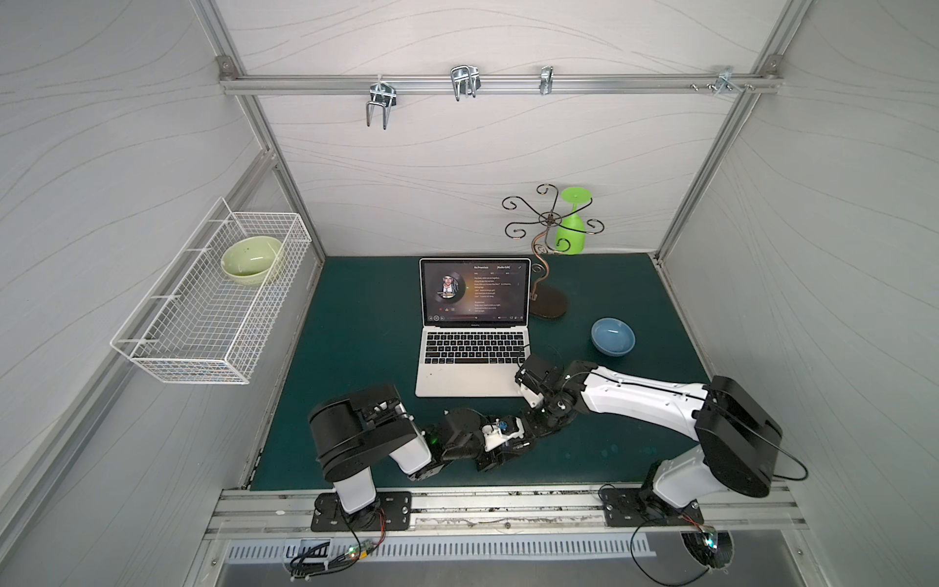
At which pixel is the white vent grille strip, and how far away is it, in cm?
(297, 549), 71.5 cm
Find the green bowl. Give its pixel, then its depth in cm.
(247, 260), 74.6 cm
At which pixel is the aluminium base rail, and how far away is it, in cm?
(483, 510), 76.4 cm
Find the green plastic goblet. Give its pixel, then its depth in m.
(570, 236), 0.976 m
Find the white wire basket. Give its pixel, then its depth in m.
(211, 314), 0.696 m
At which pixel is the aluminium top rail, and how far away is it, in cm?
(229, 82), 78.0 cm
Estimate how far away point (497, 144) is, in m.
0.953
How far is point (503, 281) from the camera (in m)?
0.999
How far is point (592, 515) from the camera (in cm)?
75.1
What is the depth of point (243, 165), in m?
0.870
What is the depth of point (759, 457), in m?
0.447
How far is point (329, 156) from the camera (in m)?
0.991
